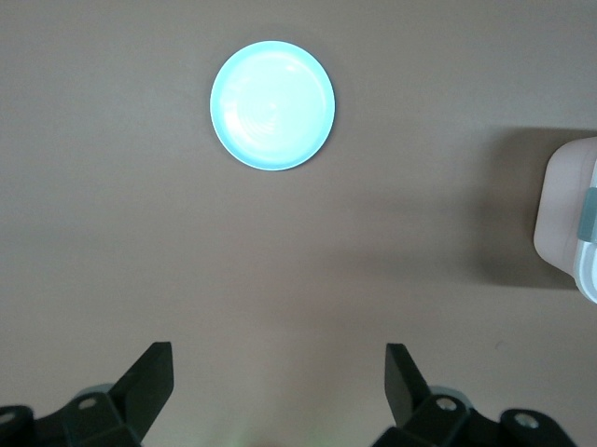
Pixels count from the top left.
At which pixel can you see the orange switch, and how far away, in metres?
This photo doesn't show any orange switch.
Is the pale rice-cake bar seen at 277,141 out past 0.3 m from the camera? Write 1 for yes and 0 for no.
I can't find the pale rice-cake bar in this picture.
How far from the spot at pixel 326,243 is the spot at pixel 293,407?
Approximately 0.315 m
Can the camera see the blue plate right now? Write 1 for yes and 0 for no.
1
